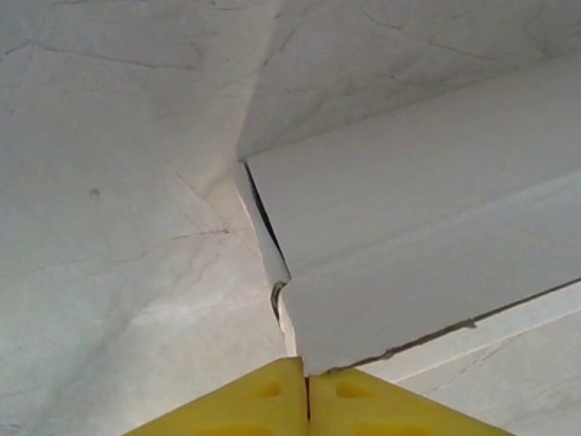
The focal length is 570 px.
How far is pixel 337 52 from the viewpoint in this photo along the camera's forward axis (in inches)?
8.74

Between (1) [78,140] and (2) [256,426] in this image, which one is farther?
(1) [78,140]

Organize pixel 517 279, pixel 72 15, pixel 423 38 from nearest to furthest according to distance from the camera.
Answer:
pixel 517 279, pixel 72 15, pixel 423 38

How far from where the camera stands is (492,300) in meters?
0.10

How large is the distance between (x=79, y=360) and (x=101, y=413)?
0.03 metres

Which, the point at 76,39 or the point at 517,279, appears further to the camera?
the point at 76,39

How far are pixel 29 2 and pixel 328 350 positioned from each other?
7.01 inches

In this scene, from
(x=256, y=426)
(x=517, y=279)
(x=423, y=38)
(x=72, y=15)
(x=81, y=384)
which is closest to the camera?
(x=256, y=426)

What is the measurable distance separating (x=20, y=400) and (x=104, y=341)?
0.04m

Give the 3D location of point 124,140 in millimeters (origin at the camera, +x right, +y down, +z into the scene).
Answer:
(-65, -30, 220)

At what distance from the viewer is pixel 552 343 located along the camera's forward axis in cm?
28.1

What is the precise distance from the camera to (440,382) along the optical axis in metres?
0.28

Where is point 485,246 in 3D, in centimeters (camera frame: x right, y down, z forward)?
(3.7, 0.5, 10.7)

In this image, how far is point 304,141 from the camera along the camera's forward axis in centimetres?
22.7

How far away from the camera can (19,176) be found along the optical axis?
218mm

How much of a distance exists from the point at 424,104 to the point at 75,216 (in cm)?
14.8

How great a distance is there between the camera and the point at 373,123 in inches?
8.78

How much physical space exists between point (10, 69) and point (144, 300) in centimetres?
10.4

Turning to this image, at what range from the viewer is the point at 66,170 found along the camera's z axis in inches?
8.67

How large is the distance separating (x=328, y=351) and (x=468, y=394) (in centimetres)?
21.8

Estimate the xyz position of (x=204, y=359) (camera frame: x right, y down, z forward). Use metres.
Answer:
(-0.037, 0.061, 0.254)

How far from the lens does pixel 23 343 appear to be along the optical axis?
0.24 meters
